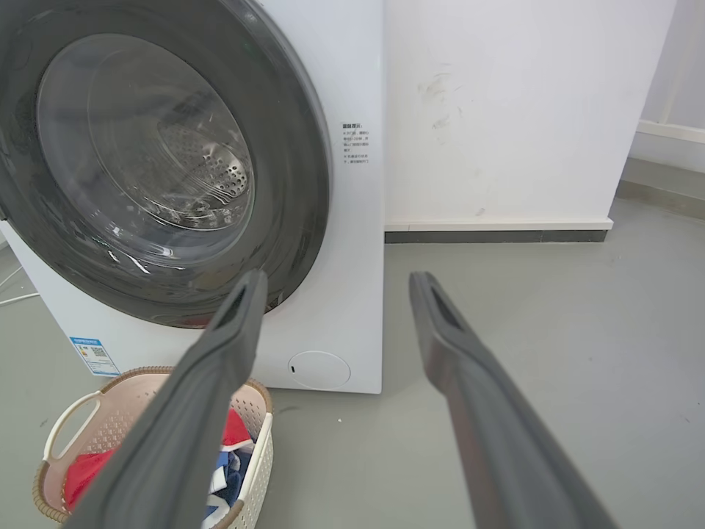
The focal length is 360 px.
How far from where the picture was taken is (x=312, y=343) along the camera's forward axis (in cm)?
61.5

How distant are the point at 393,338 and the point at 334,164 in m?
0.508

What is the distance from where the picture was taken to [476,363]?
8.0cm

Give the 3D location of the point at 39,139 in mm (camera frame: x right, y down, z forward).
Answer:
(-418, -167, 448)

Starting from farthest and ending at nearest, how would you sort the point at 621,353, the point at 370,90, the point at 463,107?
1. the point at 463,107
2. the point at 621,353
3. the point at 370,90

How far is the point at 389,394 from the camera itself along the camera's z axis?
2.360ft

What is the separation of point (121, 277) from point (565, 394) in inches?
31.71

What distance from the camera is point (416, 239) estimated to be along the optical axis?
1.162 metres

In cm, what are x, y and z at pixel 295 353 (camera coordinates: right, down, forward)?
(-10.2, 15.7, 63.4)

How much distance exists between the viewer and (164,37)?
343 mm

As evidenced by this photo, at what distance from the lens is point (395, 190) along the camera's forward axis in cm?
107.7

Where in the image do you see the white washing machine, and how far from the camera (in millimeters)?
(355,293), 546 millimeters

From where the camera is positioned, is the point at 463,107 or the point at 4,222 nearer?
the point at 4,222

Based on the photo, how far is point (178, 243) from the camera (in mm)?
549

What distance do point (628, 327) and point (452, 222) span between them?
50.5cm

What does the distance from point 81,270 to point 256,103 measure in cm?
38.8

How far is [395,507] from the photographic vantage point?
1.816 feet

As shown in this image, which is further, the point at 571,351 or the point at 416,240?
the point at 416,240
